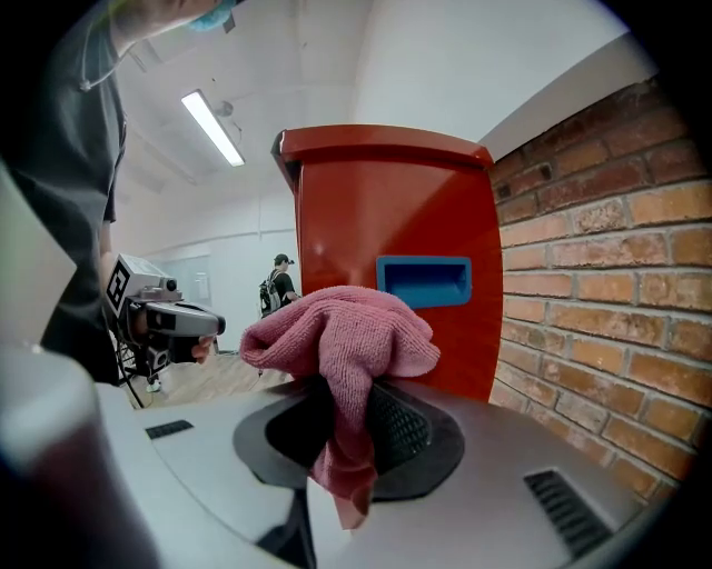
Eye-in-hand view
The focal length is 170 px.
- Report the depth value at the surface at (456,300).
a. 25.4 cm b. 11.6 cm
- b
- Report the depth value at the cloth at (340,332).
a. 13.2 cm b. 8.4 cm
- b
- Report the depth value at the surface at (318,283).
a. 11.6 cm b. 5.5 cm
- a
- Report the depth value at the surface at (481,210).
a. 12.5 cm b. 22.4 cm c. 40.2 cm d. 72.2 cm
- a
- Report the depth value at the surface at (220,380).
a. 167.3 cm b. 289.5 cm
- a
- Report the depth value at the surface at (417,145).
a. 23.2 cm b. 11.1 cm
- b
